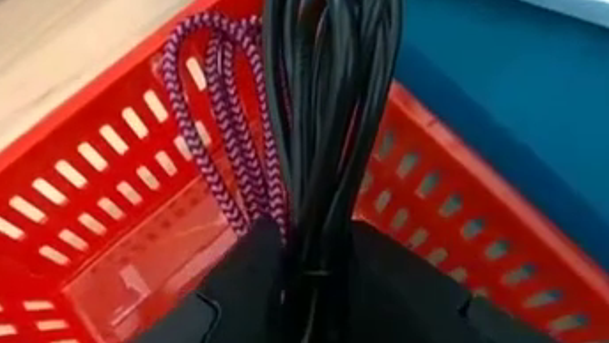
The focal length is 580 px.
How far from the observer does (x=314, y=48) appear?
0.101m

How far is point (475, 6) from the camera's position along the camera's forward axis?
202 mm

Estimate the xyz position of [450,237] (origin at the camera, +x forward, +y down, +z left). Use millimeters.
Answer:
(146, 16, -35)

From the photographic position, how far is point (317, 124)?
0.098 m

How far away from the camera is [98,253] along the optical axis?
16.8 centimetres

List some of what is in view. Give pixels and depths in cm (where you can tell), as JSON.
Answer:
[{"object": "black coiled cable", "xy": [335, 55]}, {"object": "purple braided cord", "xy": [223, 115]}, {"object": "red bin", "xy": [98, 230], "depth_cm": 16.1}]

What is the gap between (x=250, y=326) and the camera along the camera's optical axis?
67 millimetres

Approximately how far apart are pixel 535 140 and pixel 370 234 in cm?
11.1

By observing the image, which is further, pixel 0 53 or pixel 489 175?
pixel 0 53

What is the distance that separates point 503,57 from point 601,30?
1.35 inches

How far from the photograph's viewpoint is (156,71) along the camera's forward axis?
0.136m

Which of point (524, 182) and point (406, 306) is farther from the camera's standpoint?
point (524, 182)

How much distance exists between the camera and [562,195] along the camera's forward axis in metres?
0.183

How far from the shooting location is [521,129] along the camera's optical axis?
0.621 feet

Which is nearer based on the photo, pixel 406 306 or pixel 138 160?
pixel 406 306

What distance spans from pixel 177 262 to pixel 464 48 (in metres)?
0.118

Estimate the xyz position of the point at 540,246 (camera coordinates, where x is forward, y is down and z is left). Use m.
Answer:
(0.121, 0.015, -0.047)

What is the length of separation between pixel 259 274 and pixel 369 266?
0.017 meters
